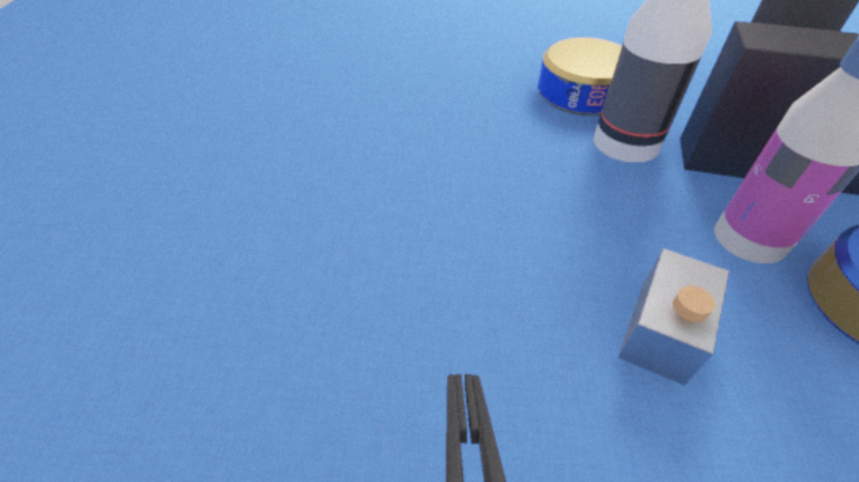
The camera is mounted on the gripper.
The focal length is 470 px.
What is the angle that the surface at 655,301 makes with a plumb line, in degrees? Around 89 deg.
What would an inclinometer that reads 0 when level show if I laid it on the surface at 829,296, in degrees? Around 90 deg.
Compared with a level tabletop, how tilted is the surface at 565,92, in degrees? Around 90 deg.
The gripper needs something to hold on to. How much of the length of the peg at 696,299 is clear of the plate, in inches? Around 0.3 inches.
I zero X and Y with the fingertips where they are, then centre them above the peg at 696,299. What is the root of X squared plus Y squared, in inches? Around 5.8 inches.
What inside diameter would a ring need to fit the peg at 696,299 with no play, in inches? Around 0.7 inches.
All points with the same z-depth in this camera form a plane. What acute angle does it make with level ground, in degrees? Around 45 deg.
